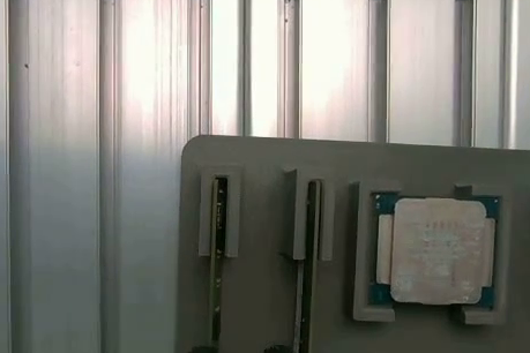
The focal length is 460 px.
**I'm curious how wide the square silver processor chip is. (in cm) Just the number.**
4.0

**If I'm looking through this camera, how far away is the square silver processor chip in cm? Just the number.**
18.4

